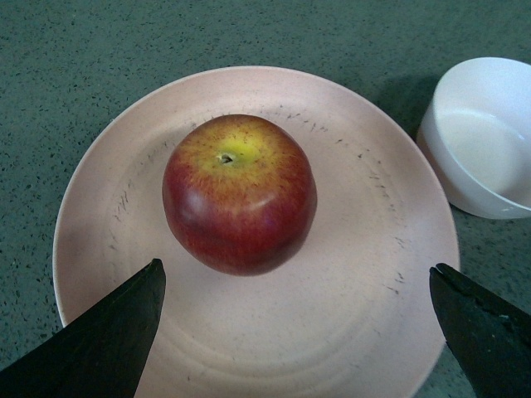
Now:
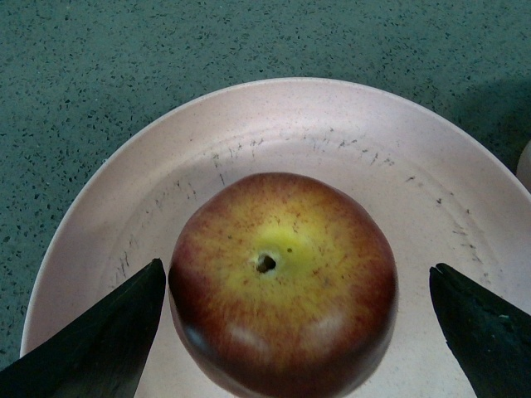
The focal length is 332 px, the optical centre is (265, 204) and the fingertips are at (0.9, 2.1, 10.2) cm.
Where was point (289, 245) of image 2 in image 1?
[241, 151]
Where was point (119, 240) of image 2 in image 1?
[120, 183]
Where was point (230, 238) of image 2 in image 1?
[204, 145]
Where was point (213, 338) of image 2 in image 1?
[193, 199]
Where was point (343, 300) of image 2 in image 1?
[272, 175]
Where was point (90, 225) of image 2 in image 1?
[99, 167]
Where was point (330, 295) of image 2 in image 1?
[264, 172]
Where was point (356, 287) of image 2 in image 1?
[280, 169]
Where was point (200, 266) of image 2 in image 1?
[185, 160]
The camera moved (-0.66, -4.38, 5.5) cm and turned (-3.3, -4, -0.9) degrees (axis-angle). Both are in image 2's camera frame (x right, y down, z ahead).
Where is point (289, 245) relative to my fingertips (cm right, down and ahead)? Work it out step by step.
Match in image 1: (241, 151)
Lens distortion: small
With the camera's turn undone = (241, 151) rotated by (3.3, 4, 0.9) degrees = (265, 131)
Disparity in y = 131 - 245 = -114 px
Pixels from centre = 131 - 204 = -73 px
Depth = (focal length · move down - pixels from centre · move ahead) / disparity = (332 · (-4.38) - (-73) · 5.5) / (-114) = (-1454.16 - (-401.5)) / (-114) = -1052.66 / (-114) = 9.2 cm
Right of the camera = (x - centre x) · depth / focal length = (289 - 265) · 9.2 / 332 = 0.7 cm
Down from the camera = (y - centre y) · depth / focal length = (245 - 204) · 9.2 / 332 = 1.1 cm
Offset = (right, down, depth) - fingertips = (0.7, 1.1, 9.2) - (0.9, 2.1, 10.2) = (-0.2, -1.0, -1.0) cm
Between the fingers? maybe
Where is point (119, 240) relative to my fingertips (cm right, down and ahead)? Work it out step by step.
Match in image 1: (120, 183)
Lens distortion: small
With the camera's turn undone = (120, 183) rotated by (3.3, 4, 0.9) degrees = (147, 162)
Disparity in y = 162 - 240 = -78 px
Pixels from centre = 162 - 204 = -42 px
Depth = (focal length · move down - pixels from centre · move ahead) / disparity = (332 · (-4.38) - (-42) · 5.5) / (-78) = (-1454.16 - (-231)) / (-78) = -1223.16 / (-78) = 15.7 cm
Right of the camera = (x - centre x) · depth / focal length = (119 - 265) · 15.7 / 332 = -6.9 cm
Down from the camera = (y - centre y) · depth / focal length = (240 - 204) · 15.7 / 332 = 1.7 cm
Offset = (right, down, depth) - fingertips = (-6.9, 1.7, 15.7) - (0.9, 2.1, 10.2) = (-7.8, -0.4, 5.5) cm
Between the fingers? no
